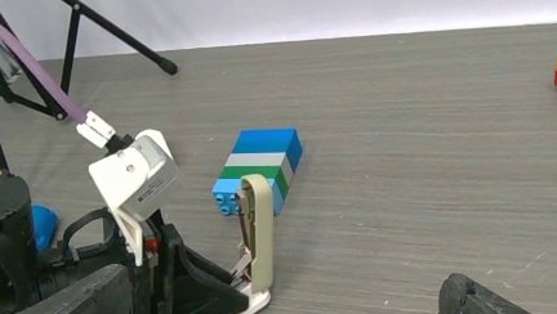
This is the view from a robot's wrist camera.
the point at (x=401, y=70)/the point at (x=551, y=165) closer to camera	the point at (x=551, y=165)
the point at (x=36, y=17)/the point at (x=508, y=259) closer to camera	the point at (x=508, y=259)
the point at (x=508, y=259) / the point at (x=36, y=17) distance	87.7cm
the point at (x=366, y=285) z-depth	46.0cm
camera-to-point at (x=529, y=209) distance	47.2cm
